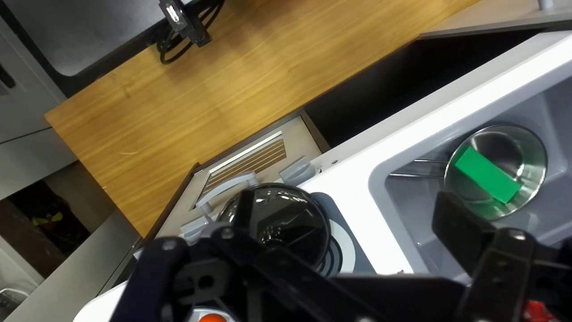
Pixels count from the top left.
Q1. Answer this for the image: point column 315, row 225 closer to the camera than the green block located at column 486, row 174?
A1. Yep.

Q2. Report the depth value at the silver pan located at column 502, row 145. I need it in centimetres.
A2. The camera is 39.7 centimetres from the silver pan located at column 502, row 145.

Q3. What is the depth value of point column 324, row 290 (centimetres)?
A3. Point column 324, row 290 sits about 8.1 centimetres away.

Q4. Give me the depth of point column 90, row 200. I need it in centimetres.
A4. I'd say 109.5 centimetres.

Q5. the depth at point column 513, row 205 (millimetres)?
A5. Point column 513, row 205 sits about 406 millimetres away.

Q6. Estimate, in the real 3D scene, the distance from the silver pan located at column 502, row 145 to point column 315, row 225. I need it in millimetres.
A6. It's about 255 millimetres.

